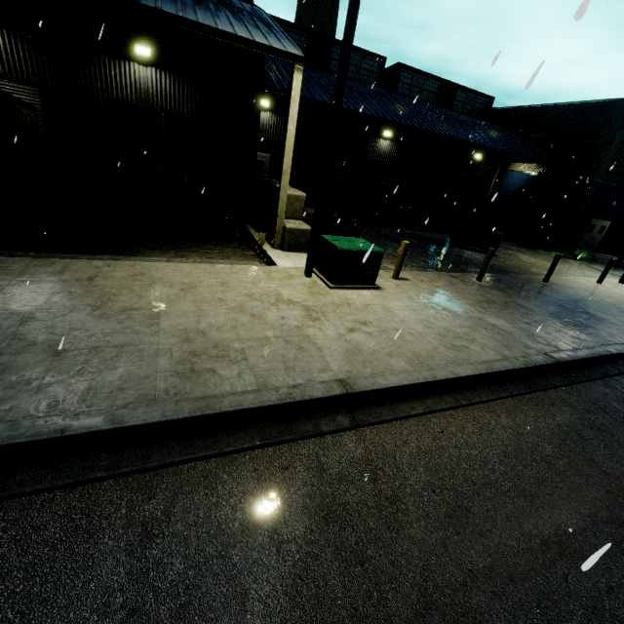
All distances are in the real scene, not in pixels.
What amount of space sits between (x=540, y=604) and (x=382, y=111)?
66.0 feet

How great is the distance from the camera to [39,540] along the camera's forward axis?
258 cm

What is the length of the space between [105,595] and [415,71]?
32.3 metres

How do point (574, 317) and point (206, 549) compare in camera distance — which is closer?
point (206, 549)

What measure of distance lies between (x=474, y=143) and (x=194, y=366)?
71.5ft

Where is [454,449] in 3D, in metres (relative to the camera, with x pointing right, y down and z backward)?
(1.93, 1.87, -4.22)

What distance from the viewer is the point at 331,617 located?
2.45 m

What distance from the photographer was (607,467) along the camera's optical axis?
4.41 m

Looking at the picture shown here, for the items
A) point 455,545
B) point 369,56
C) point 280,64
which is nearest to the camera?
point 455,545

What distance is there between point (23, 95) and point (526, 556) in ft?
61.0

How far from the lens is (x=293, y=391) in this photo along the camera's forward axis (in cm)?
429

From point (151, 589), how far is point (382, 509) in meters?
2.18

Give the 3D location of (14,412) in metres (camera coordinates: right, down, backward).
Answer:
(-3.15, 1.07, -3.30)

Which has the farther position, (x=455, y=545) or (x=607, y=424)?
(x=607, y=424)

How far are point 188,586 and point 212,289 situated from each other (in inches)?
209

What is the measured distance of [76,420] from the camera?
10.9ft

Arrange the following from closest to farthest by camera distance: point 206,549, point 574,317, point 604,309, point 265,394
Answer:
point 206,549, point 265,394, point 574,317, point 604,309

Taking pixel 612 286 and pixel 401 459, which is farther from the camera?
pixel 612 286

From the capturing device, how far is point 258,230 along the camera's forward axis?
13.6 m

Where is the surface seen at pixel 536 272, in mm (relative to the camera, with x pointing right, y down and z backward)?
(10867, -1909, -15086)

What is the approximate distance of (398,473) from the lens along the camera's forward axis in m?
3.74

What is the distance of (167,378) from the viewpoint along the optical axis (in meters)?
4.14

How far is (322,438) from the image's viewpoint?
13.2ft
